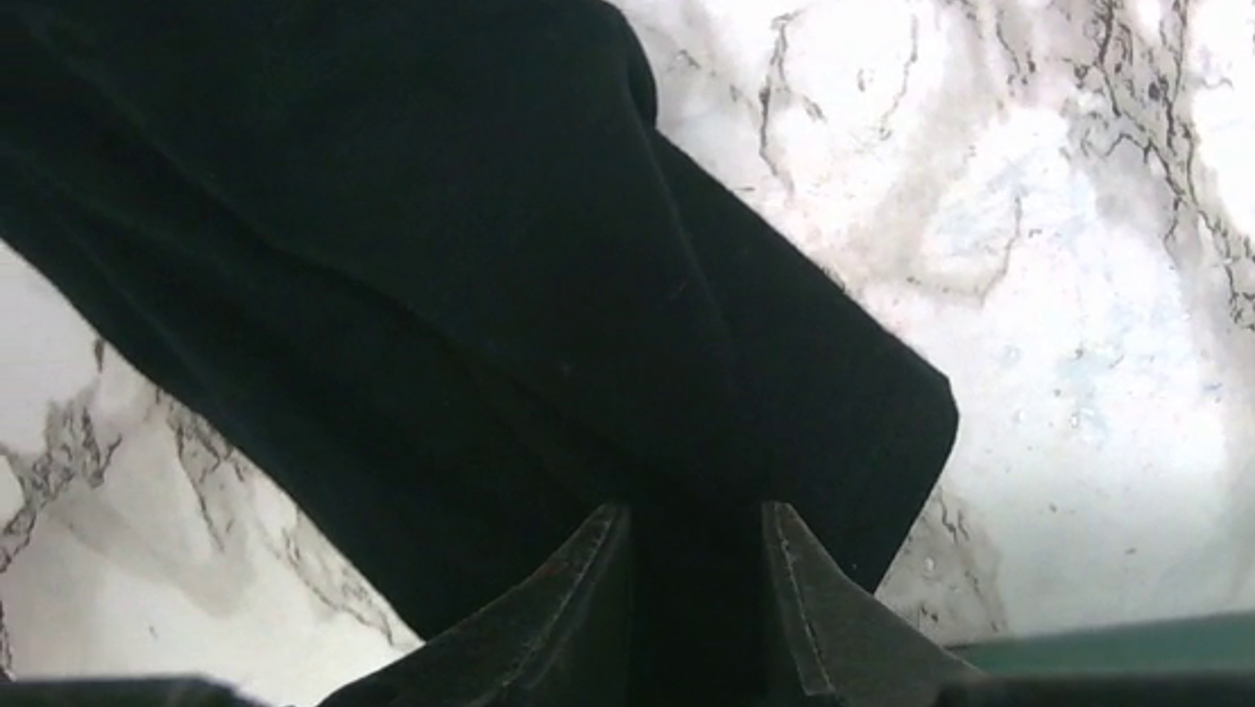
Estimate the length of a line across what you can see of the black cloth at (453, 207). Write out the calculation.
Actual span ~ 11.1 cm
Opposite edges: (233, 441), (626, 24)
Span in pixels = sqrt((626 - 233)**2 + (441 - 24)**2) = 573 px
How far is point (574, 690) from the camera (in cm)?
9.3
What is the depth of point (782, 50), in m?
0.173
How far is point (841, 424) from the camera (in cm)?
18.1
